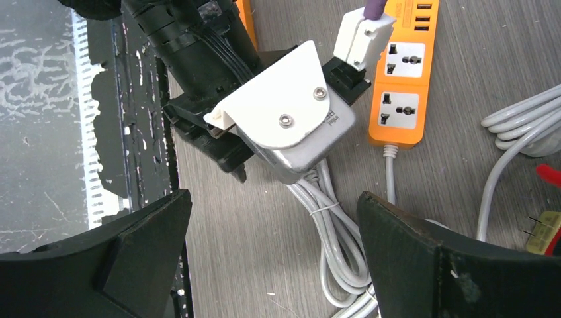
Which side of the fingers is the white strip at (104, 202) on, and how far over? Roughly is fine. 22 cm to the left or so.
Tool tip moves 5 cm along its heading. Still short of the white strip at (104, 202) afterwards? Yes
